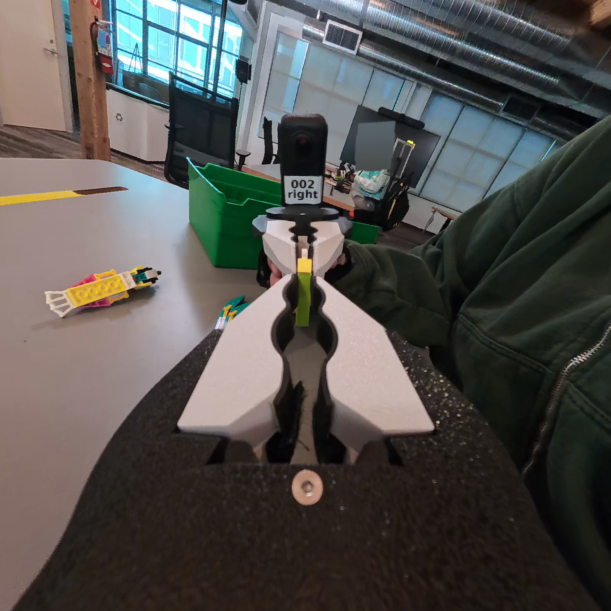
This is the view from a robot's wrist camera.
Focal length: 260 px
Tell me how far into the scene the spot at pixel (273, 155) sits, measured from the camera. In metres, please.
About 3.481m.
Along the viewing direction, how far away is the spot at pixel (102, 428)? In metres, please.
About 0.157m.
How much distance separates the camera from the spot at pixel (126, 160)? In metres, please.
About 3.517m.
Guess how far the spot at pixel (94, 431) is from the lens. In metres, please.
About 0.154m.
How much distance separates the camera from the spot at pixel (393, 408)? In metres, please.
About 0.069m.
